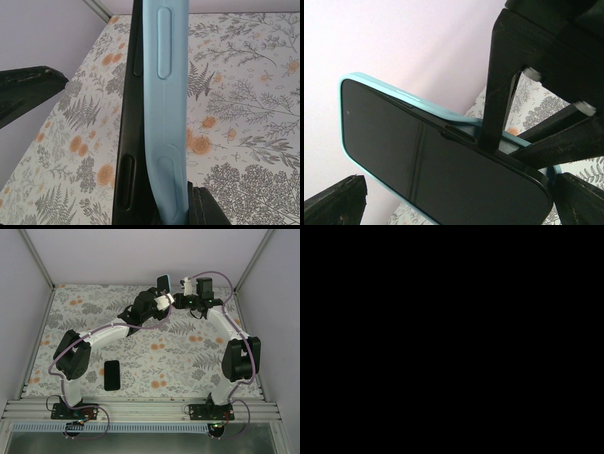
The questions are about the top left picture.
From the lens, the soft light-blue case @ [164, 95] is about 6.3cm away.
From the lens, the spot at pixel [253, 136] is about 30.7cm away.
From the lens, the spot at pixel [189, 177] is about 34.2cm away.
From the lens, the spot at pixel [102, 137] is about 51.4cm away.
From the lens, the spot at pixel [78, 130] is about 58.6cm away.
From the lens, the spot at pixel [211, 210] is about 6.8cm away.
